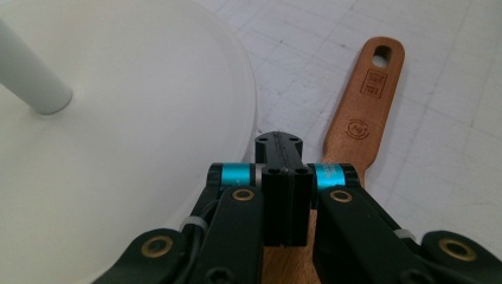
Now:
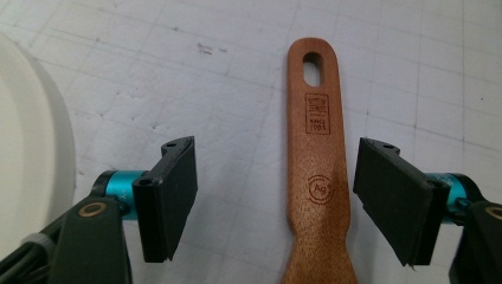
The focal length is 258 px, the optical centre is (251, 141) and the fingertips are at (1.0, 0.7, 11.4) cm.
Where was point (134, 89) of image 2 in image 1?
[307, 81]
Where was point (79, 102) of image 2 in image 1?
[264, 81]
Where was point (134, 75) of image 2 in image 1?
[307, 71]
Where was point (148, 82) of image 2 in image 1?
[318, 79]
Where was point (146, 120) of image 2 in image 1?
[315, 105]
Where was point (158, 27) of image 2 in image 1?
[328, 42]
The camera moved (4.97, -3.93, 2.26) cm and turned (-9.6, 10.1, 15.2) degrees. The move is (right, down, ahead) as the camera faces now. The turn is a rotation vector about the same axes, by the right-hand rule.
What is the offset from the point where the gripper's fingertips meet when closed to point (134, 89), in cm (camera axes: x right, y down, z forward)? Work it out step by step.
Same point in image 1: (307, 81)
Lens distortion: small
Corrected for the turn = (307, 81) rotated by (9.6, -10.1, -15.2) degrees = (239, 28)
Disparity in x = 239 - 134 = 105 px
Pixels from centre = 239 - 251 = -12 px
Depth = (focal length * move right - pixels from centre * move ahead) / disparity = (258 * 4.97 - (-12) * 2.26) / 105 = (1282.26 - (-27.12)) / 105 = 1309.38 / 105 = 12.5 cm
Right of the camera = (x - centre x) * depth / focal length = (134 - 251) * 12.5 / 258 = -5.7 cm
Down from the camera = (y - centre y) * depth / focal length = (89 - 141) * 12.5 / 258 = -2.5 cm
From the fingertips = (right, down, depth) - fingertips = (-5.7, -2.5, 12.5) - (1.0, 0.7, 11.4) = (-6.7, -3.2, 1.1) cm
Would closing now pinch that exact spot? no
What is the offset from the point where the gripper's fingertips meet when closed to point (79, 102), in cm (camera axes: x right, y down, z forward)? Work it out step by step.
Same point in image 1: (264, 81)
Lens distortion: small
Corrected for the turn = (264, 81) rotated by (9.6, -10.1, -15.2) degrees = (195, 37)
Disparity in x = 195 - 79 = 116 px
Pixels from centre = 195 - 251 = -56 px
Depth = (focal length * move right - pixels from centre * move ahead) / disparity = (258 * 4.97 - (-56) * 2.26) / 116 = (1282.26 - (-126.56)) / 116 = 1408.82 / 116 = 12.1 cm
Right of the camera = (x - centre x) * depth / focal length = (79 - 251) * 12.1 / 258 = -8.1 cm
Down from the camera = (y - centre y) * depth / focal length = (102 - 141) * 12.1 / 258 = -1.8 cm
From the fingertips = (right, down, depth) - fingertips = (-8.1, -1.8, 12.1) - (1.0, 0.7, 11.4) = (-9.1, -2.5, 0.7) cm
Would closing now pinch that exact spot? no
